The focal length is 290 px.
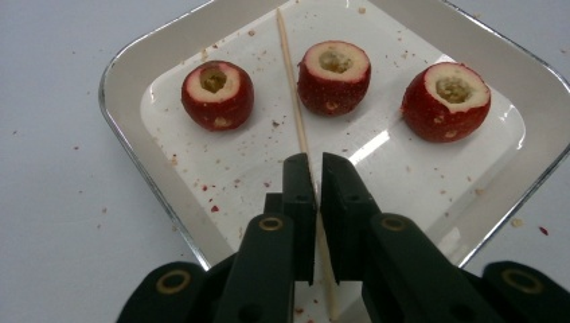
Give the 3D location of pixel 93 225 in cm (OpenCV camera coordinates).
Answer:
(-7.5, 2.5, 11.3)

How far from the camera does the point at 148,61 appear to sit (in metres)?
0.134

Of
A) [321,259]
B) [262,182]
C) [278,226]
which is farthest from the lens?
[262,182]

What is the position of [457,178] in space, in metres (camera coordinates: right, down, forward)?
(0.069, 0.007, 0.115)

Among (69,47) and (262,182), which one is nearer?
(262,182)

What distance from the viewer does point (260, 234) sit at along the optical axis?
0.064m

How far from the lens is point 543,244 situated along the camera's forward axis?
10.6 cm

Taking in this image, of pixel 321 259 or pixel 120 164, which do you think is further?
pixel 120 164

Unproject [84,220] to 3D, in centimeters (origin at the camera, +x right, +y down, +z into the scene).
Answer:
(-7.9, 2.3, 11.4)

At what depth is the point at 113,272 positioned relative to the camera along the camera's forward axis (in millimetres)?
106

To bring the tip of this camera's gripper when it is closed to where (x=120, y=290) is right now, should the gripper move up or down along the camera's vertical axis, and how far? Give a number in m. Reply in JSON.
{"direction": "down", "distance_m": 0.040}

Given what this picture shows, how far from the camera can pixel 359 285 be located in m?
0.099

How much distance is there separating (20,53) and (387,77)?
0.191 meters

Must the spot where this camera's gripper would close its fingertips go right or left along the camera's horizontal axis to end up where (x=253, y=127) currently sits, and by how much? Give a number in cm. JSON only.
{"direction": "left", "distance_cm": 2.4}

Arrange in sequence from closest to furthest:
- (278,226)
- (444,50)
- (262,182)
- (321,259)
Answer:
1. (278,226)
2. (321,259)
3. (262,182)
4. (444,50)

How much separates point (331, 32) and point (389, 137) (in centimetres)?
6.5

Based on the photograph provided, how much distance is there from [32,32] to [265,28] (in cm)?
13.0

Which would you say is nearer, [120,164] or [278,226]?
[278,226]

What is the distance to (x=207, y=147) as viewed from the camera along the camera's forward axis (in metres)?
0.123

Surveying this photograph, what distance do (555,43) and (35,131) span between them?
258 mm

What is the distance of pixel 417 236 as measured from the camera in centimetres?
6.1

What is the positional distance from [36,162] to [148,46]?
70mm

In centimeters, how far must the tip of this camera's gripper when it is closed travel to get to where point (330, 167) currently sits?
2.5

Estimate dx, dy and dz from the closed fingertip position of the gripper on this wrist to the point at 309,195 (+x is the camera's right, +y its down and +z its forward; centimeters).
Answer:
(-0.4, 0.2, -3.6)

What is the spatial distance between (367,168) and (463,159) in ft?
0.131

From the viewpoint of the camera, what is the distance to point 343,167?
0.088 m

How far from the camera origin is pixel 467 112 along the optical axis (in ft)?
0.344
